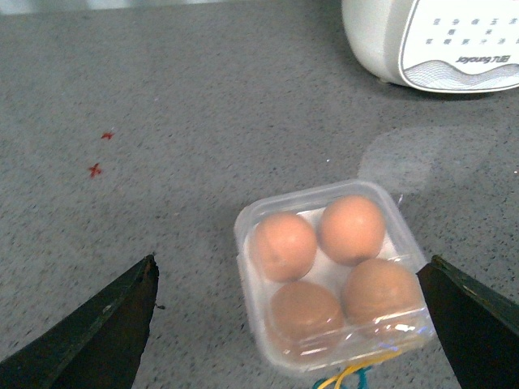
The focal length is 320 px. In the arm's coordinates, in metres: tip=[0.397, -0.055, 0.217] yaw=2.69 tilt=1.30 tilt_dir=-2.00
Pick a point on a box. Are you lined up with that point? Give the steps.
Box: pixel (350, 344)
Going straight down, the gripper lands at: (286, 364)
Gap right in the image ≈ 0.035 m
Gap up in the image ≈ 0.007 m
Image right, in the arm's axes = (cos(yaw), sin(yaw)) = (cos(2.69), sin(2.69)) = (-0.900, 0.436)
Image up, in the arm's axes = (-sin(yaw), cos(yaw)) = (-0.436, -0.900)
Move = gap right × image right + gap up × image up = 0.035 × (-0.900, 0.436) + 0.007 × (-0.436, -0.900) = (-0.035, 0.009) m
Goal = tip + move = (0.397, -0.055) + (-0.035, 0.009) = (0.362, -0.046) m
Distance to move = √((-0.035)² + 0.009²) = 0.036 m
Lined up (within 0.02 m)? 0.036 ≥ 0.02, so no
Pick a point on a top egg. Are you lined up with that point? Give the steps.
Top egg: pixel (352, 228)
Going straight down, the gripper lands at: (286, 364)
Gap right in the image ≈ 0.043 m
Gap up in the image ≈ 0.067 m
Image right, in the arm's axes = (cos(yaw), sin(yaw)) = (cos(2.69), sin(2.69)) = (-0.900, 0.436)
Image up, in the arm's axes = (-sin(yaw), cos(yaw)) = (-0.436, -0.900)
Move = gap right × image right + gap up × image up = 0.043 × (-0.900, 0.436) + 0.067 × (-0.436, -0.900) = (-0.068, -0.042) m
Goal = tip + move = (0.397, -0.055) + (-0.068, -0.042) = (0.329, -0.097) m
Distance to move = √((-0.068)² + (-0.042)²) = 0.080 m
Lined up (within 0.02 m)? 0.080 ≥ 0.02, so no
